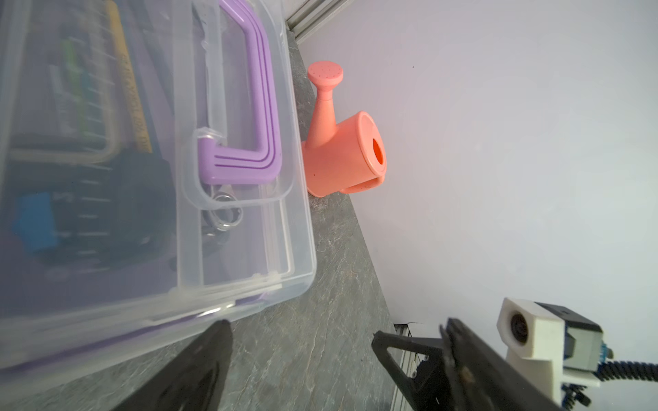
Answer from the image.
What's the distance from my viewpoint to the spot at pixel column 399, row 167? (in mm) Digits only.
500
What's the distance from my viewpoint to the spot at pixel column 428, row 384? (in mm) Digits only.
189
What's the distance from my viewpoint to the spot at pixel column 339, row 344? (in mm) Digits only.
360
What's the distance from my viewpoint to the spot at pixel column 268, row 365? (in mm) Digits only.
250
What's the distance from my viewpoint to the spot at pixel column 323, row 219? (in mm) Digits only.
406
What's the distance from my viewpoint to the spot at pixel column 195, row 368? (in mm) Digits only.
72
